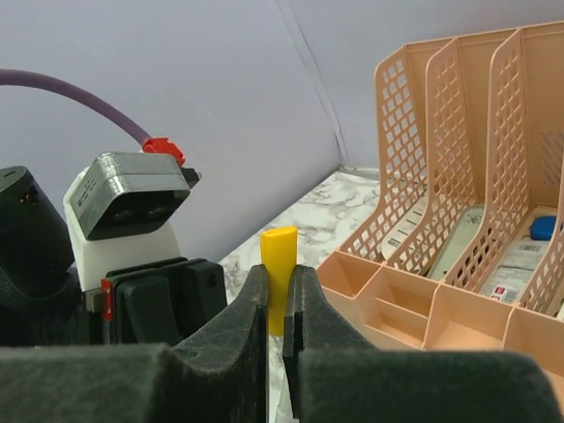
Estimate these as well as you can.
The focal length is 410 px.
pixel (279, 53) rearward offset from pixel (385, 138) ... 256 mm
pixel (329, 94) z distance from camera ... 881 mm
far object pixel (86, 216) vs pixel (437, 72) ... Pixel (437, 72)
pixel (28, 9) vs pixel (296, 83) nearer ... Pixel (28, 9)
